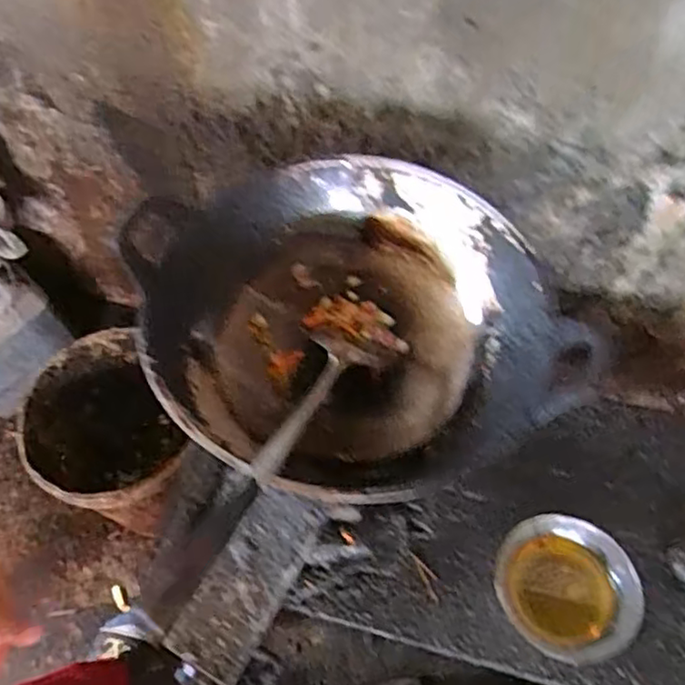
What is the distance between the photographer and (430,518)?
34.09 inches

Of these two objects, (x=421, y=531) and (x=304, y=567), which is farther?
(x=421, y=531)

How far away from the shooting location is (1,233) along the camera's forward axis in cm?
118.8

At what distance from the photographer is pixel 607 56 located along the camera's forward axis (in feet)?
2.754

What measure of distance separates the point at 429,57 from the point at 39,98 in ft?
2.293

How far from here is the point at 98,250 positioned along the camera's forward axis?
5.022 feet

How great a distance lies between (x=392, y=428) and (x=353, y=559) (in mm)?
176

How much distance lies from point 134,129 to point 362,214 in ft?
1.727

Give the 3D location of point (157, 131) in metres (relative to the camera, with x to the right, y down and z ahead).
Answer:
(-0.321, -0.367, 1.137)

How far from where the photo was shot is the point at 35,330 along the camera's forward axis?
4.712ft

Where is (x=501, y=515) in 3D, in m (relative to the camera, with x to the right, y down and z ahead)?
(0.222, 0.241, 0.910)

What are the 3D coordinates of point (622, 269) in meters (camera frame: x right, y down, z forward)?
(0.505, -0.132, 1.178)

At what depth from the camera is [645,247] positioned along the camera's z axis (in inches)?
44.03

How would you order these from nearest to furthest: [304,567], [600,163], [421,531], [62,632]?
1. [304,567]
2. [421,531]
3. [600,163]
4. [62,632]

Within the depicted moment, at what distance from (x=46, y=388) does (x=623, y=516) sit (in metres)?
1.011

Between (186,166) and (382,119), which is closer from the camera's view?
(382,119)

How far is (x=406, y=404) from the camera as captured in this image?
2.541ft

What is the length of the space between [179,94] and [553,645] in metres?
0.966

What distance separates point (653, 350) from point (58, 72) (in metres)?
1.278

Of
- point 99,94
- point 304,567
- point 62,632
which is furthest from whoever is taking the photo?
point 62,632

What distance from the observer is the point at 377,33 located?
2.860ft

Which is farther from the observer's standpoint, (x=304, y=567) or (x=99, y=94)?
(x=99, y=94)

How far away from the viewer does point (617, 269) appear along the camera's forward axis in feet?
3.873
